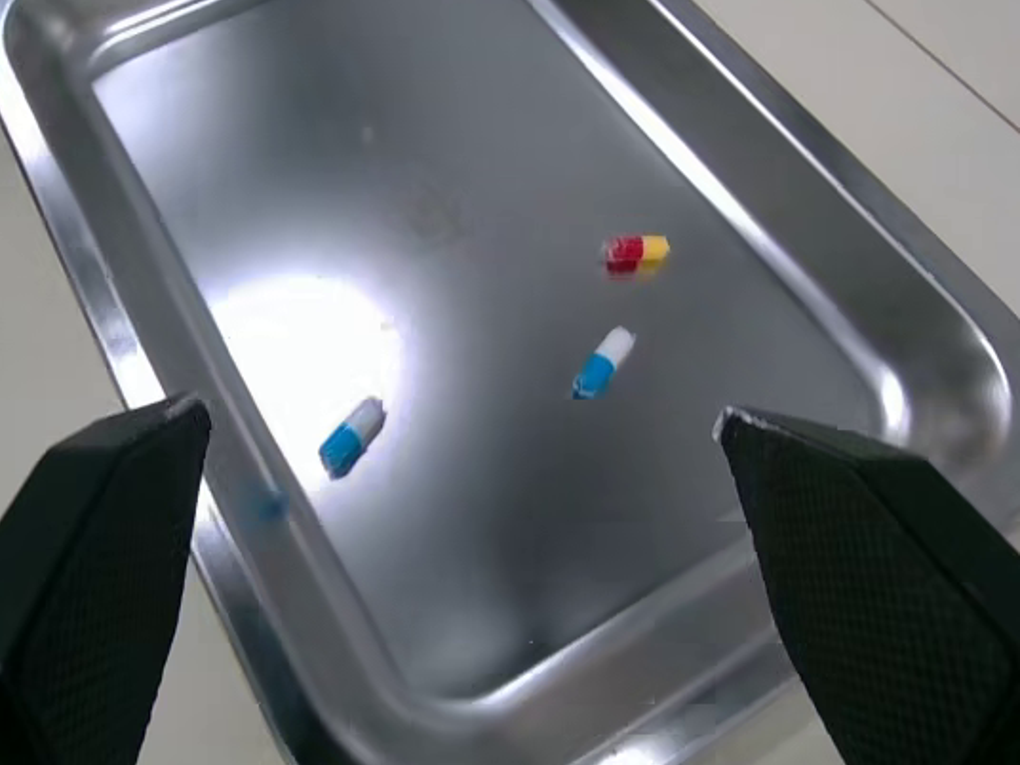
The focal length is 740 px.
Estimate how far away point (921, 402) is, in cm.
19.8
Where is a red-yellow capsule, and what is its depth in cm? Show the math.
Location: (628, 254)
Edges: (604, 257), (668, 251)
Apparent size = √((668 - 604)² + (257 - 251)²) = 64 px
Physical size ≈ 2.1 cm
Distance from the camera = focal length × physical size / apparent size = 740 × 2.1 / 64 = 24.3 cm
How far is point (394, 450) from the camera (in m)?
0.208
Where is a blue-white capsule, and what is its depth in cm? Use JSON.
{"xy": [611, 351], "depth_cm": 21.9}
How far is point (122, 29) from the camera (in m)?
0.272
